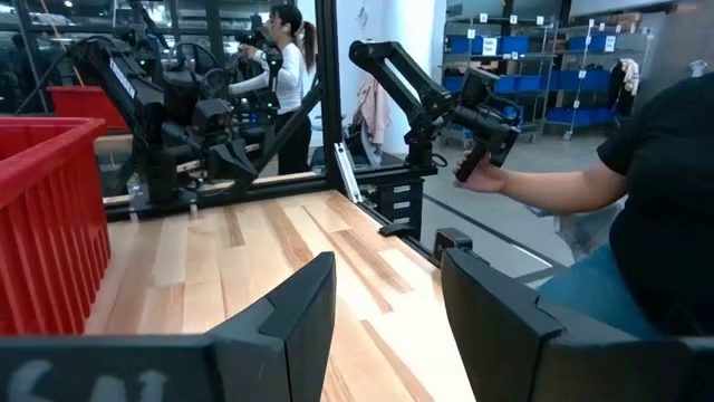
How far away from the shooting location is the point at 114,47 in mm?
677

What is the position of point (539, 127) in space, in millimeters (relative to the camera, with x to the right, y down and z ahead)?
(2838, -1207, 5660)

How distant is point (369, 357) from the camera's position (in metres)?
0.34

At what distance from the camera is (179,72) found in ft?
1.95

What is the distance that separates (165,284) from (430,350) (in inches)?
13.75

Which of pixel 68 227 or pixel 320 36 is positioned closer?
pixel 68 227

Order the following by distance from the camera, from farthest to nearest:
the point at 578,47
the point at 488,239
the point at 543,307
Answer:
the point at 578,47, the point at 488,239, the point at 543,307

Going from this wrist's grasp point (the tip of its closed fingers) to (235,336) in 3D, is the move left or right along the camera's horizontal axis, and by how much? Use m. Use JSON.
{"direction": "left", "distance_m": 0.030}

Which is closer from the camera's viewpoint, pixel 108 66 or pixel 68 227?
pixel 68 227

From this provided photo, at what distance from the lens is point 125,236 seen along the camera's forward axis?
622 millimetres

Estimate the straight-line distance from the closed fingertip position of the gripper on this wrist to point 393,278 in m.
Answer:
0.38

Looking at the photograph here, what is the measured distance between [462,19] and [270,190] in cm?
521.5

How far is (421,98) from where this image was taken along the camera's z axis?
81.6cm

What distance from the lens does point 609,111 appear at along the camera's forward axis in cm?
541.1

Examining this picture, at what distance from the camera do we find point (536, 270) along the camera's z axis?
7.355ft

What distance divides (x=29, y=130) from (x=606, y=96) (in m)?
6.59

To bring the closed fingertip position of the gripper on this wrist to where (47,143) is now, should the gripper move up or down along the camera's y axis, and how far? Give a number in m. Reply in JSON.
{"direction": "up", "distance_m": 0.073}

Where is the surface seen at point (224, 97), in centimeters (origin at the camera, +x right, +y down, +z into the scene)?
(-23.0, -18.3, 61.6)

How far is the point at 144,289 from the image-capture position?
46.0cm

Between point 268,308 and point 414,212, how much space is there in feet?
2.94

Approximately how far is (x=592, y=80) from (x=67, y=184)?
6522 millimetres

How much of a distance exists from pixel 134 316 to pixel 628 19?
6.69 metres

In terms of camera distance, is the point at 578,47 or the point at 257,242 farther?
the point at 578,47

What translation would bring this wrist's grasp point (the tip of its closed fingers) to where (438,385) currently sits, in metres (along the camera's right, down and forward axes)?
(0.058, 0.136, 0.199)

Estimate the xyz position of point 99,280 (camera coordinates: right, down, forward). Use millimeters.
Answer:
(-338, 99, 466)

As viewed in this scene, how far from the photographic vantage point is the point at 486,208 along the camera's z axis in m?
3.27

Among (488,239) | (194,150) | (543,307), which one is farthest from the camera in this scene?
(488,239)
